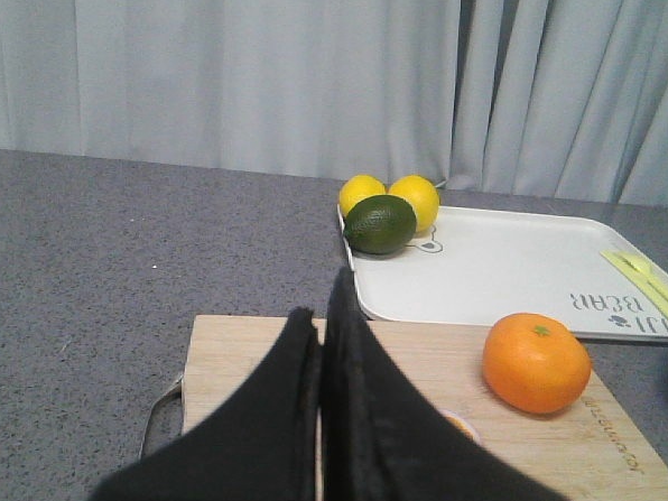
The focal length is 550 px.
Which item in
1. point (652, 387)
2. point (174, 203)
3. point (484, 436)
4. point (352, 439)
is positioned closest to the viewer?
point (352, 439)

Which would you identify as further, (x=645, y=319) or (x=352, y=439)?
(x=645, y=319)

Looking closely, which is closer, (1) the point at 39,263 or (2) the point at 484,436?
(2) the point at 484,436

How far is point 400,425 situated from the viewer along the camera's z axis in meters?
0.07

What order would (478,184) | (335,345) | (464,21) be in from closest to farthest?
(335,345)
(464,21)
(478,184)

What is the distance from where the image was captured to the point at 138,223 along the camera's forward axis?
2.007ft

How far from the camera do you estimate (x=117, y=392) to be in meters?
0.39

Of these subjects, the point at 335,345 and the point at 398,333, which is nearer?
the point at 335,345

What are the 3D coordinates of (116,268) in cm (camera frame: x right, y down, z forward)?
(-20.8, 1.7, 52.8)

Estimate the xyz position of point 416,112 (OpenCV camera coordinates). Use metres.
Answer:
(0.118, -0.197, 0.778)

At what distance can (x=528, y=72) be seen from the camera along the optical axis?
0.76 metres

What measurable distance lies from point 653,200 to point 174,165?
2.444 ft

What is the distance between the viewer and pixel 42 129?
71.9cm

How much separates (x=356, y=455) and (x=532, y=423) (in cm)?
37.1

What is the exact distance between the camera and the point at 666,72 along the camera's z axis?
0.79 m

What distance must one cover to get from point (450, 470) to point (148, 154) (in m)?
0.76

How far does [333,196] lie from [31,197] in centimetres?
36.7

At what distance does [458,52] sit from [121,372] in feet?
1.92

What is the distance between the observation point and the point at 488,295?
57.5 cm

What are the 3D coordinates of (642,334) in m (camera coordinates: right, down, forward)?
(0.291, 0.079, 0.528)

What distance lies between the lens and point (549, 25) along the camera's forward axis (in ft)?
2.43

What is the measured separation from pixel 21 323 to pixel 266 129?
422mm

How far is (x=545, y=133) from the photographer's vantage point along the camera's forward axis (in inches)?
32.19
